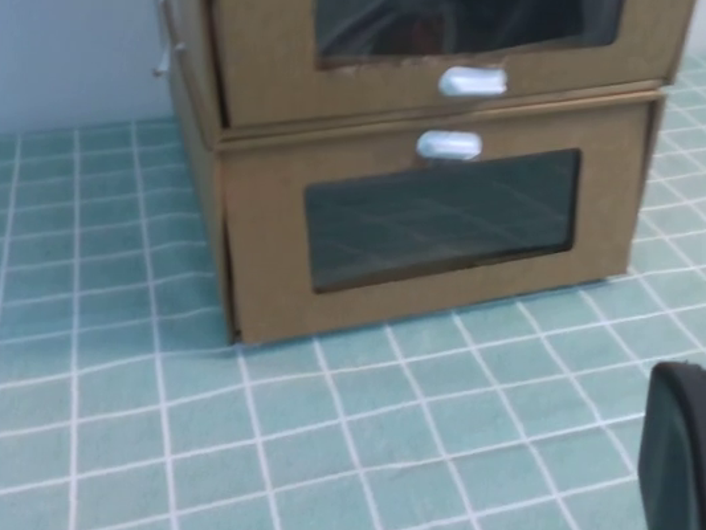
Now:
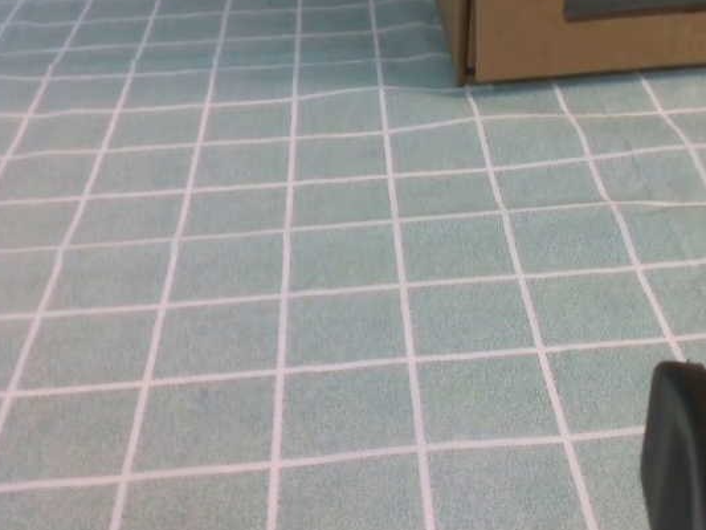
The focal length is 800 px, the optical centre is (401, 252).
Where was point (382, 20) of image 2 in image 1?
[157, 270]
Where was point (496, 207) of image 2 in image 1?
[263, 486]
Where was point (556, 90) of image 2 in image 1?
[316, 343]
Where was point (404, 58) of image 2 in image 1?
[180, 316]
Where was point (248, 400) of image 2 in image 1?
out of view
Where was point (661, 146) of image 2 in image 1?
[401, 400]
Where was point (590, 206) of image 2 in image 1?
[342, 476]
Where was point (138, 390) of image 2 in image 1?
out of view
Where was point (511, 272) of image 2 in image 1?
out of view
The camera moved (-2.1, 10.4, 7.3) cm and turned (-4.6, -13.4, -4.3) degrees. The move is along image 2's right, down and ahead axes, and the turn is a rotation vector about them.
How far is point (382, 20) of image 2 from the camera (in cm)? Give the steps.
Match in image 1: (157, 270)
Lens distortion: small
Corrected for the turn = (157, 270) rotated by (4.6, 13.4, 4.3) degrees = (353, 195)
Parallax in y = 195 - 20 = 175 px
Pixels from centre = 195 - 252 = -57 px
Depth = (focal length * move down - pixels from centre * move ahead) / parallax = (800 * 10.4 - (-57) * 7.3) / 175 = (8320 - (-416.1)) / 175 = 8736.1 / 175 = 49.9 cm
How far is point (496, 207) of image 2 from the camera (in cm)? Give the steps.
Match in image 1: (263, 486)
Lens distortion: small
Corrected for the turn = (263, 486) rotated by (4.6, 13.4, 4.3) degrees = (438, 411)
Parallax in y = 411 - 207 = 204 px
Pixels from centre = 411 - 252 = 159 px
Depth = (focal length * move down - pixels from centre * move ahead) / parallax = (800 * 10.4 - 159 * 7.3) / 204 = (8320 - 1160.7) / 204 = 7159.3 / 204 = 35.1 cm
